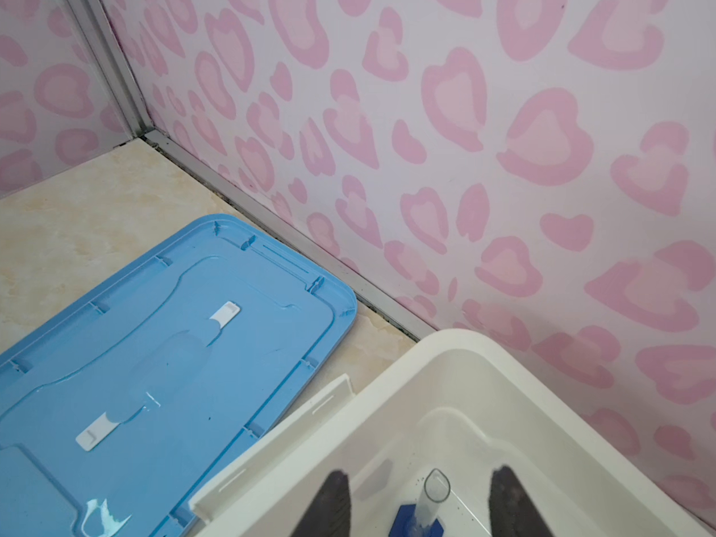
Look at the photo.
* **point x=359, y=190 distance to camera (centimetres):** 40.1
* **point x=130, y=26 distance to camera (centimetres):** 55.8
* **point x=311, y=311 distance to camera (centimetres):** 43.2
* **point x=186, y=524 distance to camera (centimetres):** 32.1
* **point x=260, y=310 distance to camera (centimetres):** 43.7
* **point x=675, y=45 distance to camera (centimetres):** 16.4
